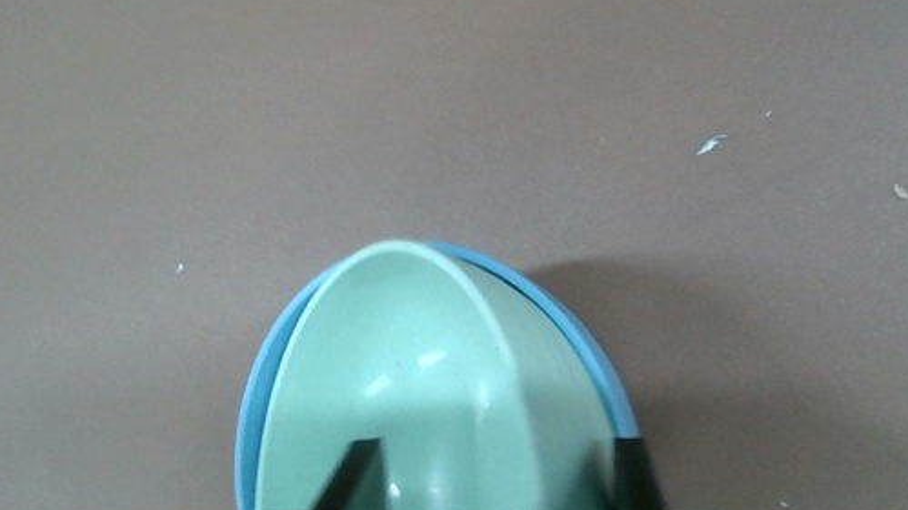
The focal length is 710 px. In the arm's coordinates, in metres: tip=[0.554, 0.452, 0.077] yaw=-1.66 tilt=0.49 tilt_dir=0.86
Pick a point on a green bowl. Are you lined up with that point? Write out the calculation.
Green bowl: at (415, 350)
Spot straight below the gripper: (525, 460)
Gap right in the picture ≈ -0.033 m
Gap up in the picture ≈ 0.027 m
Picture right, in the arm's axes = (cos(yaw), sin(yaw)) = (cos(-1.66), sin(-1.66)) = (-0.089, -0.996)
Picture up, in the arm's axes = (-sin(yaw), cos(yaw)) = (0.996, -0.089)
Move = gap right · picture right + gap up · picture up = -0.033 · (-0.089, -0.996) + 0.027 · (0.996, -0.089) = (0.030, 0.030) m
New position = tip + move = (0.554, 0.452) + (0.030, 0.030) = (0.584, 0.482) m
Distance to move = √(0.030² + 0.030²) = 0.042 m
Lined up (within 0.02 m)? 0.042 ≥ 0.02, so no
